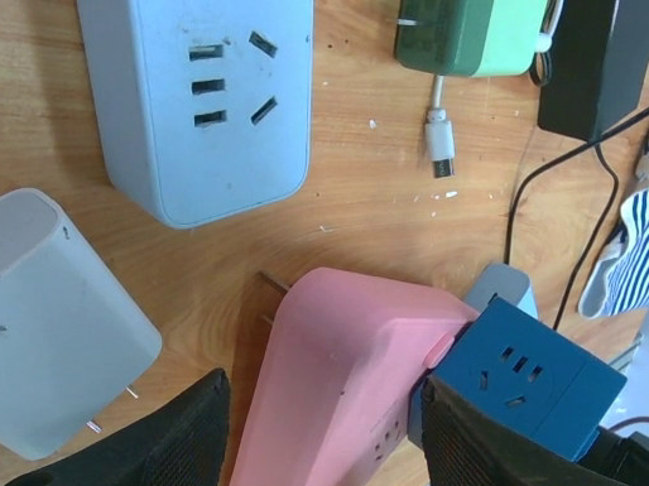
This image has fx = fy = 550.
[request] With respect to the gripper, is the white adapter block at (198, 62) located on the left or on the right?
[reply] Left
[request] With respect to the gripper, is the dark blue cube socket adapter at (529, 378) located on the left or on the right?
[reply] Right
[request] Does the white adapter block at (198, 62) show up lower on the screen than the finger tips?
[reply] No
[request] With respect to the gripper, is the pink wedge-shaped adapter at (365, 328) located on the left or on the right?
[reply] Right
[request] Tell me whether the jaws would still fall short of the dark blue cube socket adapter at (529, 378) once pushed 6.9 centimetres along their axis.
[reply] No
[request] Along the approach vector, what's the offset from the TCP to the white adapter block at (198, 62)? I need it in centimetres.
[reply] 2.3 centimetres
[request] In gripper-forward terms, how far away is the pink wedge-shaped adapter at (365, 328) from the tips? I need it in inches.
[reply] 0.4 inches
